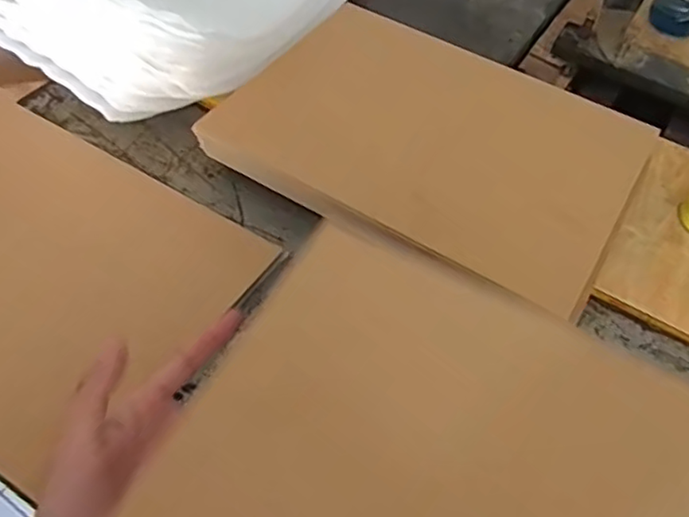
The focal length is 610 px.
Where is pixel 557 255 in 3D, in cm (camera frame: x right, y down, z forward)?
(16.4, -0.3, 46.0)

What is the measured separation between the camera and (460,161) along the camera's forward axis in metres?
0.50

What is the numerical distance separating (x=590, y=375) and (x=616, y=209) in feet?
0.58

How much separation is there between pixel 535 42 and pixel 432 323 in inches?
18.02

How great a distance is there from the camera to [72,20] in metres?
0.55

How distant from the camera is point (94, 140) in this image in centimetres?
60.8

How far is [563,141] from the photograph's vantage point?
520mm

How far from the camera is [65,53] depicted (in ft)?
1.90

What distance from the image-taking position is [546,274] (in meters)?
0.45

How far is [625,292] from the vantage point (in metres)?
0.49

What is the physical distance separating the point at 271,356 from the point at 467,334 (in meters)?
0.12

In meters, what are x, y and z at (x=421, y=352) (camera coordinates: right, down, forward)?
(0.047, 0.054, 0.362)

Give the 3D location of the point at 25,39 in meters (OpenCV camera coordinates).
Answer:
(-0.305, -0.214, 0.603)

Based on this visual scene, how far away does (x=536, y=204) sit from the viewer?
0.49 metres

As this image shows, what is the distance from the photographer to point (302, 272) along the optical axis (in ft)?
1.19
